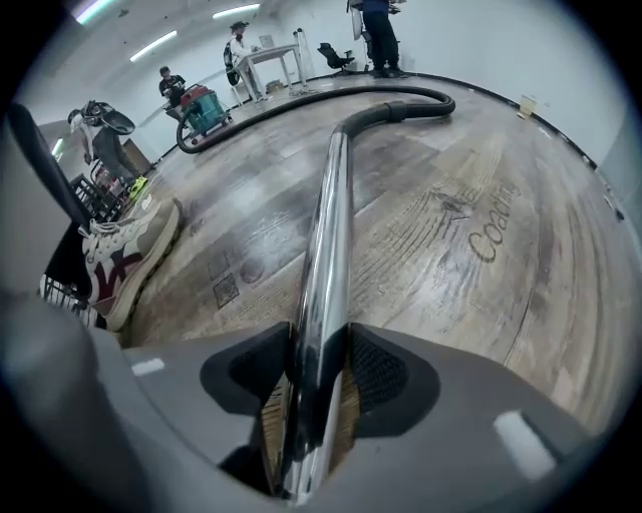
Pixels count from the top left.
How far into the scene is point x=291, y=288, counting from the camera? about 129 millimetres
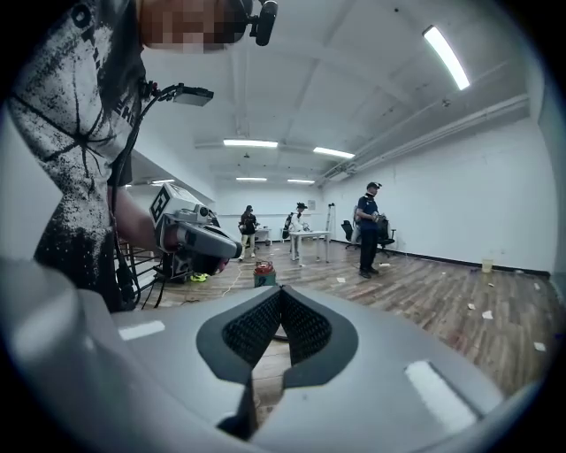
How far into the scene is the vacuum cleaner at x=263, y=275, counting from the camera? about 1713 millimetres
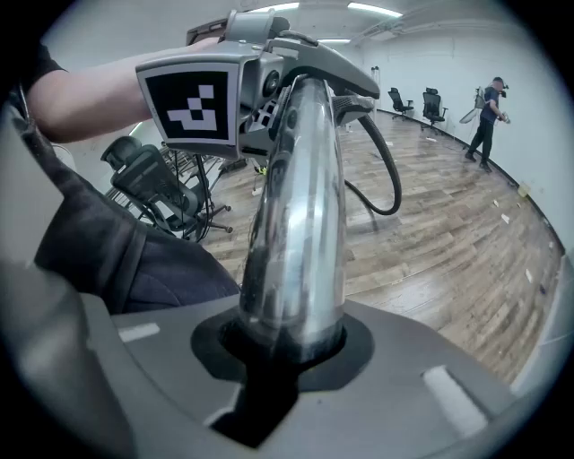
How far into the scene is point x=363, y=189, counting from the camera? about 1321 millimetres
